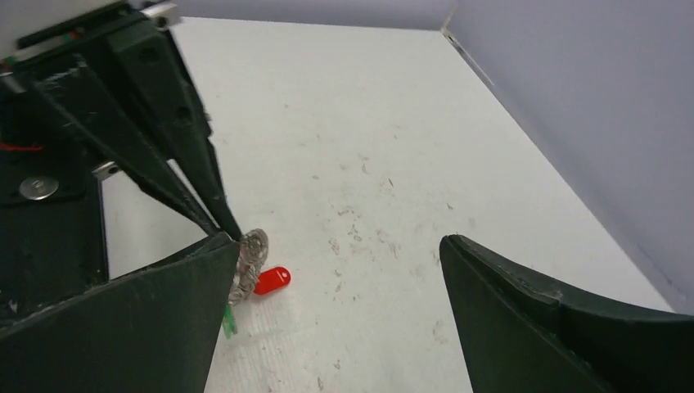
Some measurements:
From the camera's perspective, should a hand pushing the red key at column 276, row 277 sideways toward the gripper start on its left or right side?
left

From the camera's view, to which side is the red key at column 276, row 277 displaced from the gripper, left or right?
left

Of right or left, which half of the picture lacks the green tag at column 230, row 327?
right

